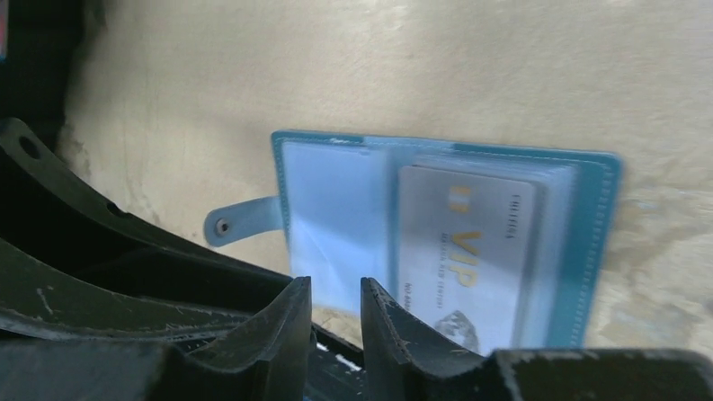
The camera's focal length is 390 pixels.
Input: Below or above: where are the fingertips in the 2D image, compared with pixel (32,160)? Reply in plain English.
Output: In the 2D image, the fingertips are below pixel (32,160).
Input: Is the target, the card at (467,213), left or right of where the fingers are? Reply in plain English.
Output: right
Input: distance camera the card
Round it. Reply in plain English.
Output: Close to 16 cm.
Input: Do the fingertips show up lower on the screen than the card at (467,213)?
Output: Yes.
